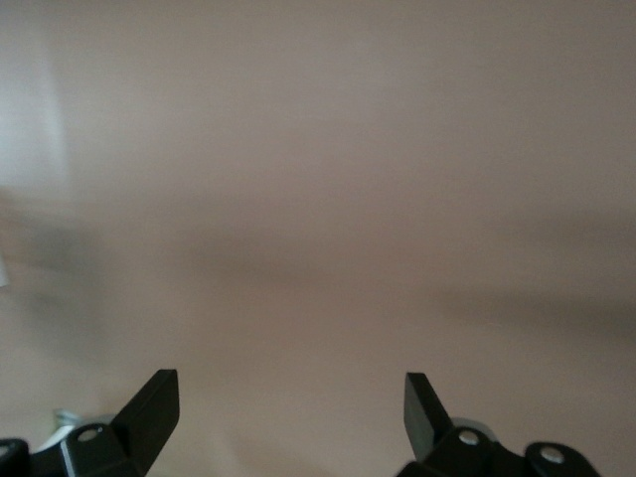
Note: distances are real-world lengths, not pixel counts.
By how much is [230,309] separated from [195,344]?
10.3cm

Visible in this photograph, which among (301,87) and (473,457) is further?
(301,87)

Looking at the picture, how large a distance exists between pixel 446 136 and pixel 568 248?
163 mm

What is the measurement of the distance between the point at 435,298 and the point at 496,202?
0.128 metres

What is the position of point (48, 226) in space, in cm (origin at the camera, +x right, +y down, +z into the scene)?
(-49.4, -2.5, 69.1)

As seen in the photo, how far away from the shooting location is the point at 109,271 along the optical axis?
0.652 m

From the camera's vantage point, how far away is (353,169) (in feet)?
1.464

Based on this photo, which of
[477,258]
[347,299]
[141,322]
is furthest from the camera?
[141,322]

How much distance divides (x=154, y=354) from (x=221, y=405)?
0.146 m

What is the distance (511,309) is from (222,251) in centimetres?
37.9

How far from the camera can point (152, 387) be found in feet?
0.434

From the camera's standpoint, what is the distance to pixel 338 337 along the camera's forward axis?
1.682ft

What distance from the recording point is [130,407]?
0.392 ft

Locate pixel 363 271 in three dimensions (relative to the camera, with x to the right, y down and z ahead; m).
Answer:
(0.053, 0.039, 0.475)

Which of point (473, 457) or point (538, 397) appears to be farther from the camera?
point (538, 397)

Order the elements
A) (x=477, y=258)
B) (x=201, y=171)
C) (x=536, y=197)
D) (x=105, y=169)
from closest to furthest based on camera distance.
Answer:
(x=536, y=197)
(x=477, y=258)
(x=201, y=171)
(x=105, y=169)

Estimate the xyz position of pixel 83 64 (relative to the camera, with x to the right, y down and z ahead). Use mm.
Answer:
(-353, -263, 568)

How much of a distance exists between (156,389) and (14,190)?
787 millimetres

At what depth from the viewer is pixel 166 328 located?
0.634 metres

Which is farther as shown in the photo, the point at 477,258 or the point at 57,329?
the point at 57,329

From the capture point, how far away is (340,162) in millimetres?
450

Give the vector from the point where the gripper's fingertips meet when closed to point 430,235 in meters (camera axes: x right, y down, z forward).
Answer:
(0.134, -0.065, 0.265)

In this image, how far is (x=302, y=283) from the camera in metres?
0.514

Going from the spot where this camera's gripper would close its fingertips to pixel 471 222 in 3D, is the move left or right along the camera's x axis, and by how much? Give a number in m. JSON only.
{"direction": "right", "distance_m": 0.170}

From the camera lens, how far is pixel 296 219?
0.493 metres

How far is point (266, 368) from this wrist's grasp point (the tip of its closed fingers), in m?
0.438

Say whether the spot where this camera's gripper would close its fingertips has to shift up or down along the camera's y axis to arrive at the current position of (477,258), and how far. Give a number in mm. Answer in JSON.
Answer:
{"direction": "up", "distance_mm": 39}
